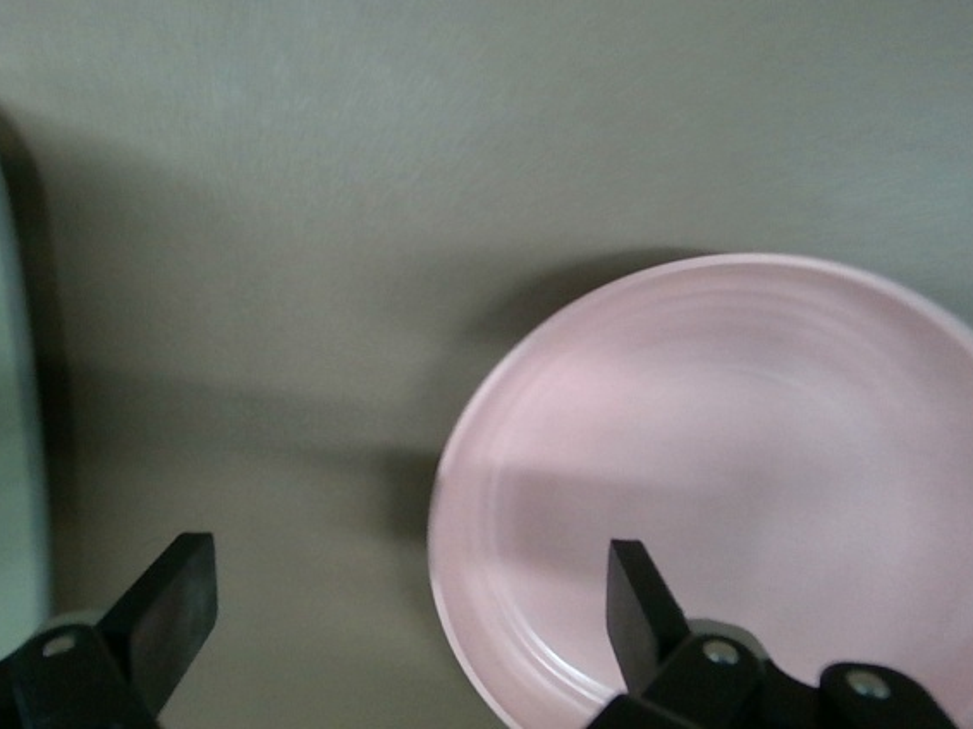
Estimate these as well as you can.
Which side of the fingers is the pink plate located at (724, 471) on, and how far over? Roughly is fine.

Right: 11 centimeters

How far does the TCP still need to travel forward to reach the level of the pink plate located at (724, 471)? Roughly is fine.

Approx. 7 centimeters

